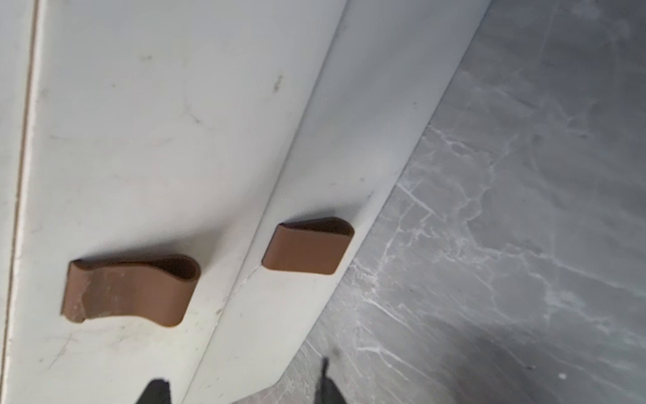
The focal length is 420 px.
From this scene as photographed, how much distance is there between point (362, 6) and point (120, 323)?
0.126 m

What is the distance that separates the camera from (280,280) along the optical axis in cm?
19.0

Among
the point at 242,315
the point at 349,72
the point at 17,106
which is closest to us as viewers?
the point at 17,106

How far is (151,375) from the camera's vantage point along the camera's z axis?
0.553 ft

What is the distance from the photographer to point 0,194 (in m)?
0.084

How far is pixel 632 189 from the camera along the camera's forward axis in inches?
5.79

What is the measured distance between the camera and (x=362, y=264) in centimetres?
21.6

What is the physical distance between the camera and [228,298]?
0.565 feet

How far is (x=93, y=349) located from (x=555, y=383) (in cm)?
15.9

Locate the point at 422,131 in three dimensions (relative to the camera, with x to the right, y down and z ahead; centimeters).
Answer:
(4.0, -2.9, 18.9)

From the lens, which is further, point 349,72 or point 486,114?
point 486,114

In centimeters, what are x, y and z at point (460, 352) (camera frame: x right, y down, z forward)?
(5.2, 5.5, 18.7)

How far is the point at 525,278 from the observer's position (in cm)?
16.9

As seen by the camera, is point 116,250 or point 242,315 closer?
point 116,250

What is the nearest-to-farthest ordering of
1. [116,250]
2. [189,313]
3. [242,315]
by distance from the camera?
[116,250]
[189,313]
[242,315]

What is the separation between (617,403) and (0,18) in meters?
0.194

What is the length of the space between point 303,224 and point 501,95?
0.086 m

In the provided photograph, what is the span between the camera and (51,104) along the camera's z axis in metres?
0.079

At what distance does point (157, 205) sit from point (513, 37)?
0.137 metres

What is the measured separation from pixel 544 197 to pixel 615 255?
0.081 feet

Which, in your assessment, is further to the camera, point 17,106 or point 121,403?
point 121,403

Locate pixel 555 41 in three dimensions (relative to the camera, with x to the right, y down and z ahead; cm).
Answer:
(7.6, -5.1, 15.6)

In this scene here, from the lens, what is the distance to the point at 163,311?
0.130 m
